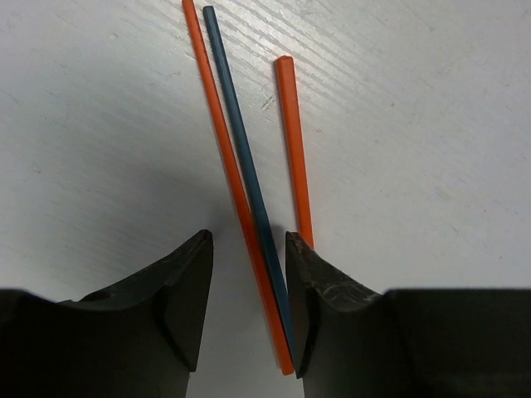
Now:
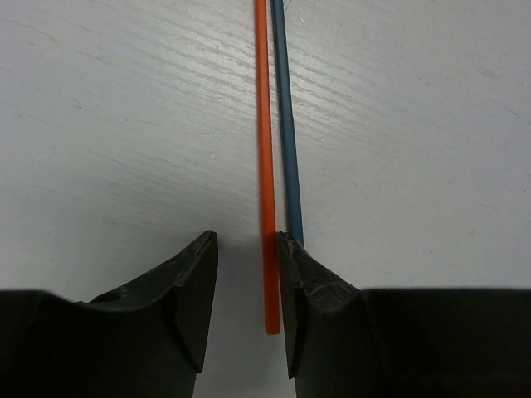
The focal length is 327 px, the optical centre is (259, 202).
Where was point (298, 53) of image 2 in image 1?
[267, 157]
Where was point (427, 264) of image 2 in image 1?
hidden
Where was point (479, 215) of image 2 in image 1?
hidden
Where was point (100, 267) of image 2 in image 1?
hidden
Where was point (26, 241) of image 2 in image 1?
out of view
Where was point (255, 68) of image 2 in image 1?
[224, 165]
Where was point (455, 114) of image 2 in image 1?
[399, 229]
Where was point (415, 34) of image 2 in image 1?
[380, 156]
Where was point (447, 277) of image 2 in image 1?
hidden
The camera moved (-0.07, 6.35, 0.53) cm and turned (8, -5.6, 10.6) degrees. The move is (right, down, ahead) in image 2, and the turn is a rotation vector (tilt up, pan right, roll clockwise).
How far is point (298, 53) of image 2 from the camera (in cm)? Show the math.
Same point in image 1: (267, 157)
Lens distortion: small
Corrected for the turn = (267, 157) rotated by (-8, 5.6, -10.6) degrees = (295, 199)
Shift in y = 199 - 53 = 146 px
Pixels from centre = 199 - 202 = -3 px
Depth = (focal length * move down - pixels from centre * move ahead) / shift = (327 * 6.35 - (-3) * 0.53) / 146 = (2076.45 - (-1.59)) / 146 = 2078.04 / 146 = 14.2 cm
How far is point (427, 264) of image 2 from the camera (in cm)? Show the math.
Same point in image 1: hidden, so can't triangulate
Depth by eye ~ 16.5 cm
